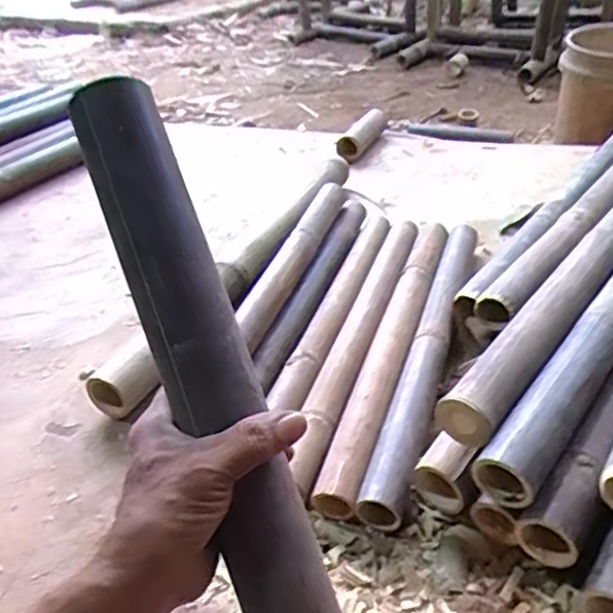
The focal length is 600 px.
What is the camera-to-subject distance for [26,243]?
135.4 centimetres

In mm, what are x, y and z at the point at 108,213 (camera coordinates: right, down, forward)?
(-130, -61, 397)

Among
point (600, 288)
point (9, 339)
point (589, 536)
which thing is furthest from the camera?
point (9, 339)

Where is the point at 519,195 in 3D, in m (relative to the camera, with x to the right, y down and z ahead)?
(0.486, -0.252, 1.373)

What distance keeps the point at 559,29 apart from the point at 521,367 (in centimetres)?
221.1

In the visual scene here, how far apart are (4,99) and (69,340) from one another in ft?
2.98

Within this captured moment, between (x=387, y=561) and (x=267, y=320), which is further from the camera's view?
(x=267, y=320)

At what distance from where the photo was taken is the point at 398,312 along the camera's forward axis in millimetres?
956

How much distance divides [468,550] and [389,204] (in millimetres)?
874

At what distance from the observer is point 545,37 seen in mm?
2404

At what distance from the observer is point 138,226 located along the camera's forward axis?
38.4 cm

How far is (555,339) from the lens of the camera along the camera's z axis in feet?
2.40

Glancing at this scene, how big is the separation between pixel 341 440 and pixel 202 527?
43.4 centimetres

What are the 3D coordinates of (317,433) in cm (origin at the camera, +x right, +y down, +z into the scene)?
(1.3, 15.8, 75.1)

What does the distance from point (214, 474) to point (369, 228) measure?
89.7 centimetres

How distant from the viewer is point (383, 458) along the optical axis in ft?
2.34

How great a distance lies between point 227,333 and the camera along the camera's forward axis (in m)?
0.38

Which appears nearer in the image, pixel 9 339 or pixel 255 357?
pixel 255 357

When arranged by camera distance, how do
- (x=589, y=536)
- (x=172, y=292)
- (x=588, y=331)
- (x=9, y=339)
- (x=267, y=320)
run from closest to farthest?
1. (x=172, y=292)
2. (x=589, y=536)
3. (x=588, y=331)
4. (x=267, y=320)
5. (x=9, y=339)

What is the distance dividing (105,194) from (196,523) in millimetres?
218

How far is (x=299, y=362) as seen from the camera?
0.88 metres

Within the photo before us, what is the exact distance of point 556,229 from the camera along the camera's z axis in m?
1.02

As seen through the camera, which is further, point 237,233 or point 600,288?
point 237,233
